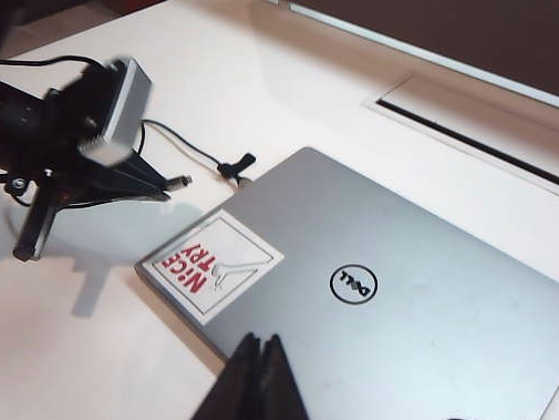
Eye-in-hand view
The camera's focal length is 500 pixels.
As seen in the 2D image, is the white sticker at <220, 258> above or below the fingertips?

above

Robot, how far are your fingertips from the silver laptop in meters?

0.326

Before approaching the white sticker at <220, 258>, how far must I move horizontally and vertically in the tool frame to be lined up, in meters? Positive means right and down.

(-0.078, 0.229)

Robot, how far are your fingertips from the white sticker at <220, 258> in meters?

0.366

